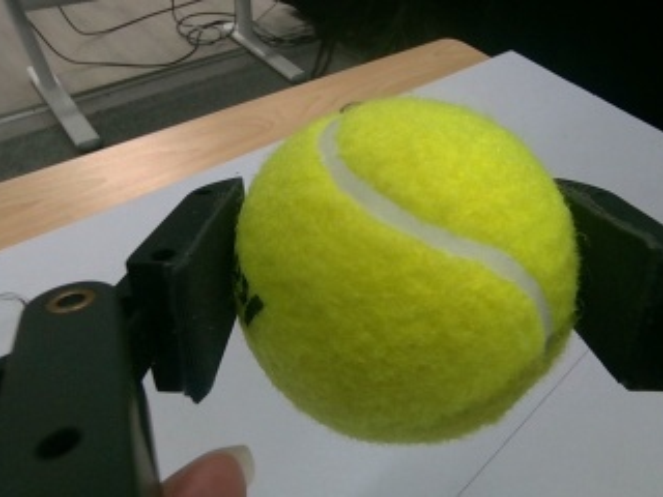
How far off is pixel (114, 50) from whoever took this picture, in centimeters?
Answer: 191.7 cm
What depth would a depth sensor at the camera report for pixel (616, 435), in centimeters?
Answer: 25.2 cm
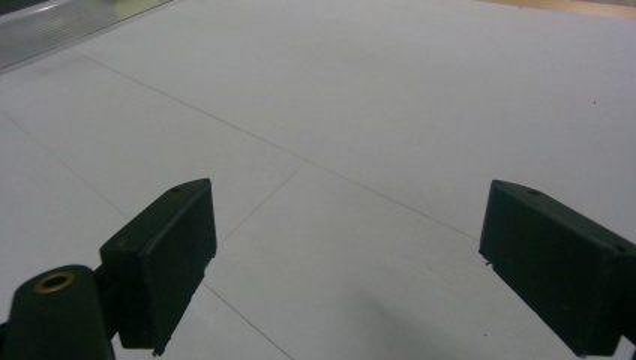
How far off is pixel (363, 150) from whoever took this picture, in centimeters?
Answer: 20.8 cm
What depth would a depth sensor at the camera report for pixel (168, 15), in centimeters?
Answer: 40.6 cm
